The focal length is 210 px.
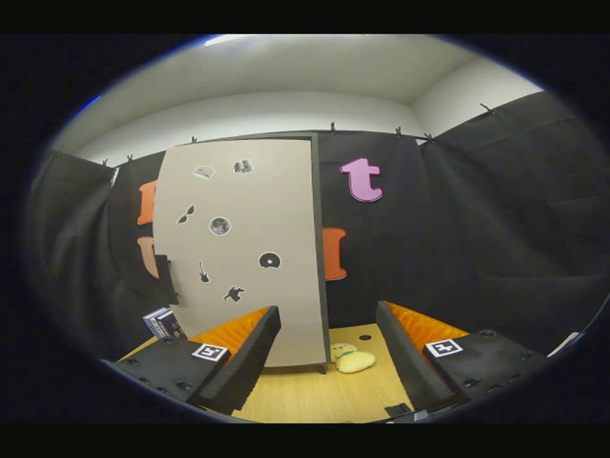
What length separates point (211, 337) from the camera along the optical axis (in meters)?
0.095

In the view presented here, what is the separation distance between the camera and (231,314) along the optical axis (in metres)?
0.413

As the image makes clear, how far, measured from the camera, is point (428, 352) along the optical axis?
6.5 centimetres

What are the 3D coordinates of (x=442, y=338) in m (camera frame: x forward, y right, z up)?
(0.078, 0.071, -0.066)

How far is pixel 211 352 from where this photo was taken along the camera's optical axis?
7.3 centimetres

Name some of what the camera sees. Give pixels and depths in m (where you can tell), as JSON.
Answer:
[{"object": "small yellowish soft toy", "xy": [354, 360]}, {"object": "wooden table", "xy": [322, 397]}, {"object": "cabinet", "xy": [243, 248], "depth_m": 0.415}, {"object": "dark handle", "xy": [166, 280]}]

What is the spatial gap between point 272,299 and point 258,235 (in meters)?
0.160

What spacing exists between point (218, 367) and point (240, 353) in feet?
0.065

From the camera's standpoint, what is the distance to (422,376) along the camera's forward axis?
5.2 centimetres

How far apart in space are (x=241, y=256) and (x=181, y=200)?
198mm

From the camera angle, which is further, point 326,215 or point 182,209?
point 326,215

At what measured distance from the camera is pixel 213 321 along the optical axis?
41.2cm

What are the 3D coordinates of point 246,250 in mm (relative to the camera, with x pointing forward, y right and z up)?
(416, -120, -49)

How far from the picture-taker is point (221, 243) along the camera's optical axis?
1.348ft

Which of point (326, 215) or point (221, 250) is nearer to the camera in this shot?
point (221, 250)

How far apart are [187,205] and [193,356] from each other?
16.30 inches

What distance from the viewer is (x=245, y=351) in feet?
0.282
